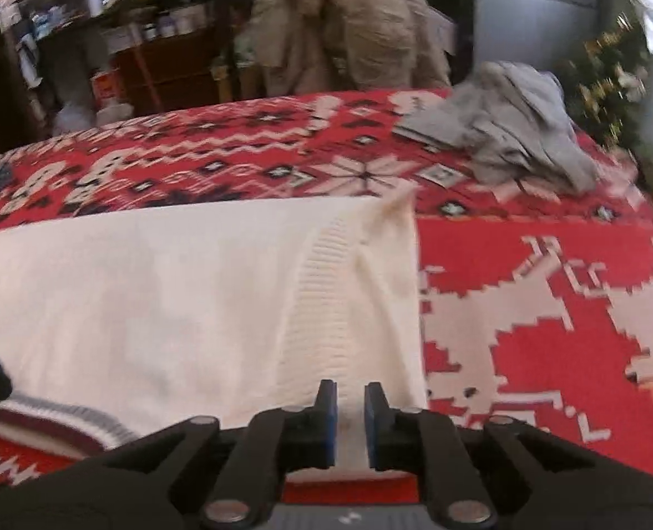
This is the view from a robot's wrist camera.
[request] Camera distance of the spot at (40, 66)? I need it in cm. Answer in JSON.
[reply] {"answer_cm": 163.2}
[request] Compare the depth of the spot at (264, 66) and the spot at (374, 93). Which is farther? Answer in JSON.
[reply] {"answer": "spot at (264, 66)"}
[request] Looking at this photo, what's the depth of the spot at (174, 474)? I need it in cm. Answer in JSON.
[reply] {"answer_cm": 6.1}
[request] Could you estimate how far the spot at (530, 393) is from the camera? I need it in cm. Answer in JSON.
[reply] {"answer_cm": 17.1}
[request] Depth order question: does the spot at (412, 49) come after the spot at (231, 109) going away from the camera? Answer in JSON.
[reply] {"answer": true}
